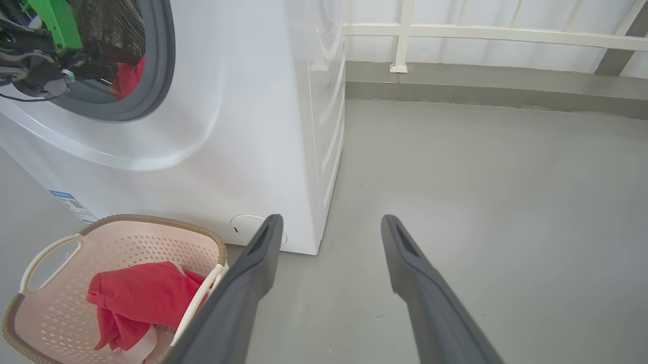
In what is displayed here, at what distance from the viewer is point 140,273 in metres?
0.383

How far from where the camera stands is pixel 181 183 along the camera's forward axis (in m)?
0.402

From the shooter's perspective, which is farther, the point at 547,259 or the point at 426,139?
the point at 426,139

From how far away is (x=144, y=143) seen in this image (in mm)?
377

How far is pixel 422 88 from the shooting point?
955 millimetres

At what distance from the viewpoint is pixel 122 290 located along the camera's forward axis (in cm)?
34.0

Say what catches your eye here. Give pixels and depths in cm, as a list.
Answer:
- washing machine [263, 127]: 29.6 cm

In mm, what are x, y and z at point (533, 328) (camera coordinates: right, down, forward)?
(359, 217, 405)

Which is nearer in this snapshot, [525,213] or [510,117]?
[525,213]

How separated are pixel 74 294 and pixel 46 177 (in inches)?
9.76

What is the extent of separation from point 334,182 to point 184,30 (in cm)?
47.1

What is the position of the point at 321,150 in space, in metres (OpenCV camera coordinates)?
(-0.002, -0.086, 0.421)

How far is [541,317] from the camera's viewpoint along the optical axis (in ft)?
1.362

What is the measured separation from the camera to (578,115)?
0.869 metres

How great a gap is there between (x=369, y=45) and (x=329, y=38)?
2.656 feet

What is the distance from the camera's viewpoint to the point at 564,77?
95.4 centimetres

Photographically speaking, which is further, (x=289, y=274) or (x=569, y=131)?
(x=569, y=131)

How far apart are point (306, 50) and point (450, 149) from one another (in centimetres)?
64.0
